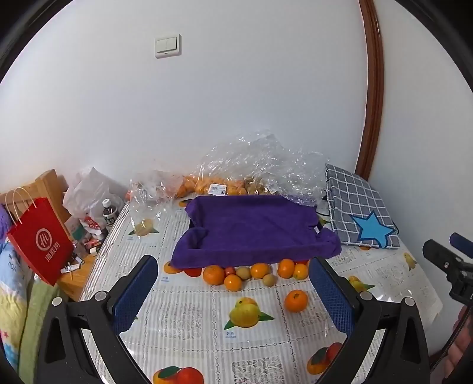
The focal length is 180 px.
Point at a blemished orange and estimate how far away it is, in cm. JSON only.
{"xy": [286, 264], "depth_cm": 33.2}
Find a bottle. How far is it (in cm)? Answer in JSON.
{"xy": [111, 212], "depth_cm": 51.0}
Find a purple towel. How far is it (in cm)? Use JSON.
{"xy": [235, 231], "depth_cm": 45.2}
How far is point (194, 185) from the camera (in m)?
0.60
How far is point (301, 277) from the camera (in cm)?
32.5
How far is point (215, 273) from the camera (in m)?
0.32
